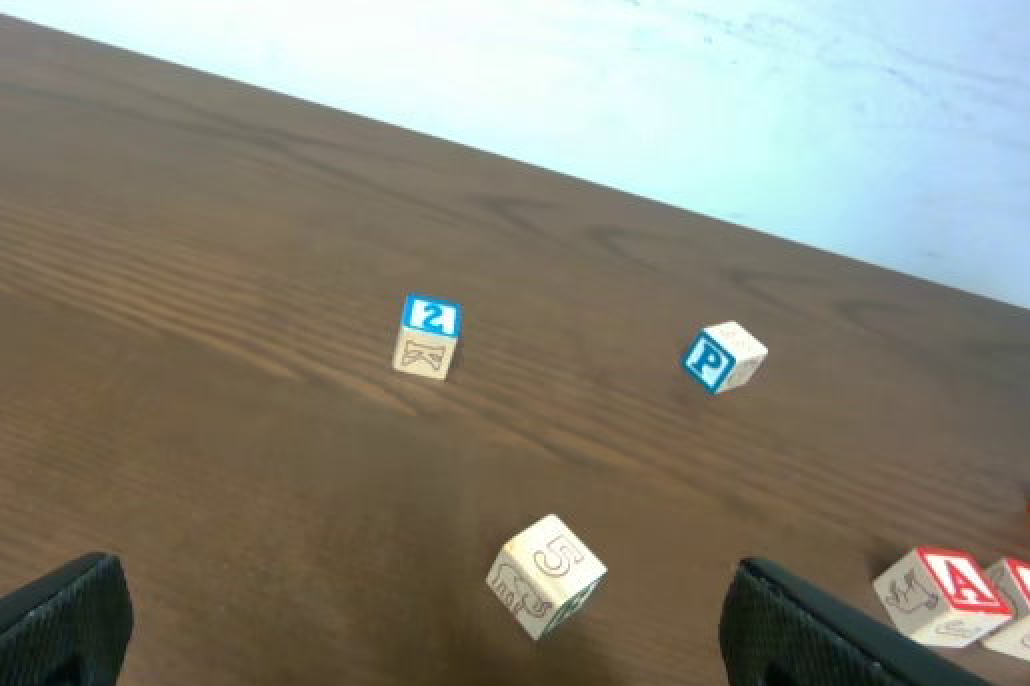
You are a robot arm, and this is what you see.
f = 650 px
How far is the stray block near 725,357 from me, looking through this camera (millimeters)? Number only.
=> 375
Is the stray block near 725,357 small enough across to fit a 58 mm opening?
=> Yes.
